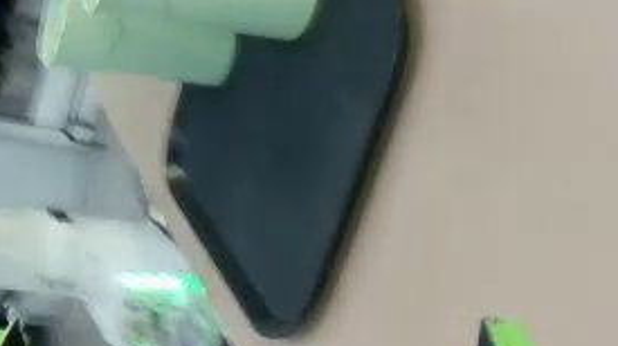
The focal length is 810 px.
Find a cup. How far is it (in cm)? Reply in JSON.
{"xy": [82, 39], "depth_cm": 65.0}
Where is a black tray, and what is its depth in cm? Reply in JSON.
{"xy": [270, 156], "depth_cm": 61.3}
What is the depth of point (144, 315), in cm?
105.2
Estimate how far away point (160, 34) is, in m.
0.68
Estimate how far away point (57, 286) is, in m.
1.02
